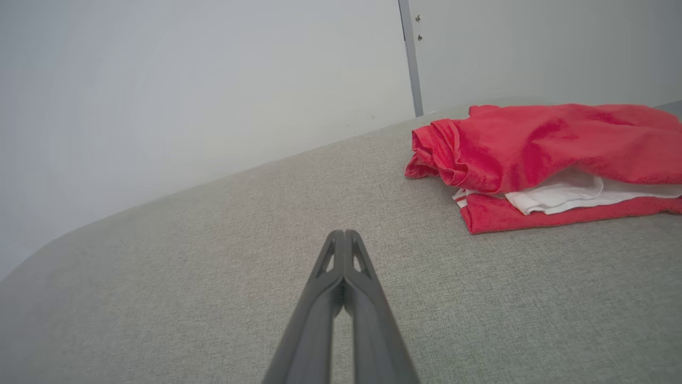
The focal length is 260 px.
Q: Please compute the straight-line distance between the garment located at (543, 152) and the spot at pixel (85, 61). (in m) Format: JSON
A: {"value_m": 0.807}
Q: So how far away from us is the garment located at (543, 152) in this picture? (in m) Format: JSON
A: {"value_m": 0.210}
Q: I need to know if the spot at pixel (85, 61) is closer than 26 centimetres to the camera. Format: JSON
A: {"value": false}
